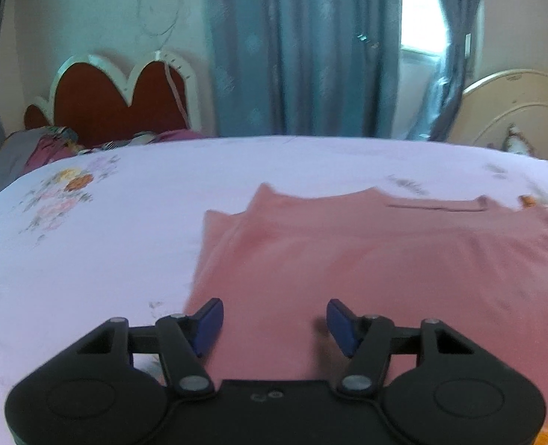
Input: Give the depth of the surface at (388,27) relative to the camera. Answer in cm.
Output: 89.0 cm
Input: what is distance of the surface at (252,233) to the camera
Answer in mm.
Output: 247 mm
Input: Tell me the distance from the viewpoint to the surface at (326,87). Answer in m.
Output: 1.129 m
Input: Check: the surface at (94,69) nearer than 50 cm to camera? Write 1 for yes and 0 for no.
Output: 0
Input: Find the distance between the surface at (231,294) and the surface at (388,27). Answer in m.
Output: 1.246 m
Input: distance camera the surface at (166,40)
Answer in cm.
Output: 108.8 cm
